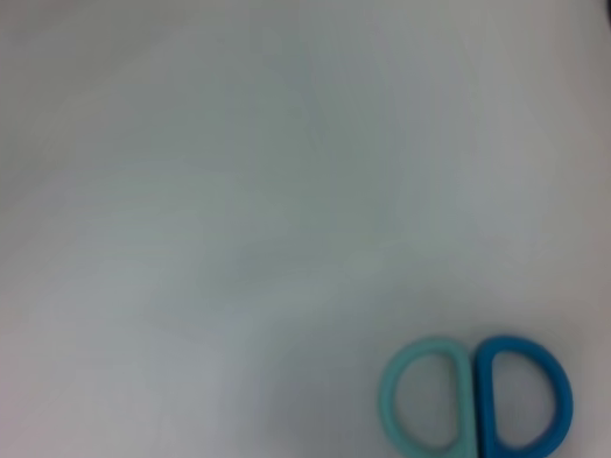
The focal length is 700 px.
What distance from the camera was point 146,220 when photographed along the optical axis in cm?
21.5

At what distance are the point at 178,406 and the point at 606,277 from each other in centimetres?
12.9

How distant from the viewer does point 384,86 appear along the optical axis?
21.8 centimetres

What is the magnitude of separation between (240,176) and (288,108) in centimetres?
2.6

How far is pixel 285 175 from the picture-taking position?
21.6 centimetres

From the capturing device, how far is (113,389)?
0.683 feet

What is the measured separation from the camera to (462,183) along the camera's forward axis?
0.21 m

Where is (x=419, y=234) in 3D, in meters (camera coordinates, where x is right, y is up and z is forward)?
(0.034, -0.002, 0.210)

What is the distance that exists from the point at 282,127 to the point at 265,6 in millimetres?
40

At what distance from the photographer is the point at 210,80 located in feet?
0.73

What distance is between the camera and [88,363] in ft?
0.69

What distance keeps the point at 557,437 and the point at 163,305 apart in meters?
0.12

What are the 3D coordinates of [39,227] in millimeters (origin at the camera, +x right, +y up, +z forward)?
(-81, 0, 217)

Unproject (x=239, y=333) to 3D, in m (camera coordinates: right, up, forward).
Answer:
(-0.019, -0.031, 0.209)

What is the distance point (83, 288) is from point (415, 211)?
102 millimetres

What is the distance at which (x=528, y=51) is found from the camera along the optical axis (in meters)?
0.22

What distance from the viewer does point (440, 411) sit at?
202mm

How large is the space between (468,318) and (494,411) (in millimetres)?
27
